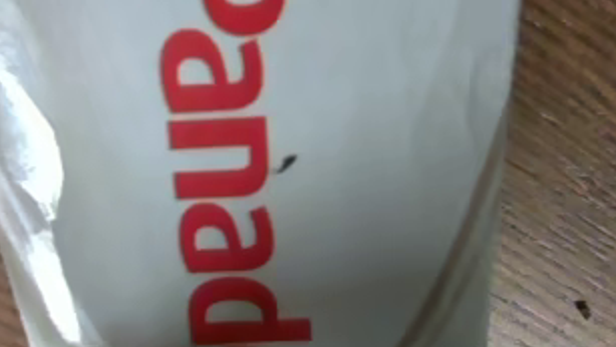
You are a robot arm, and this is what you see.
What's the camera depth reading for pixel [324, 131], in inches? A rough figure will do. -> 2
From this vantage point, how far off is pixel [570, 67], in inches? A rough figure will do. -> 3
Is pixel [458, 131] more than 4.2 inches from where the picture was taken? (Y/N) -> N
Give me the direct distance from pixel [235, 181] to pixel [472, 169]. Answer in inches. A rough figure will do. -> 1
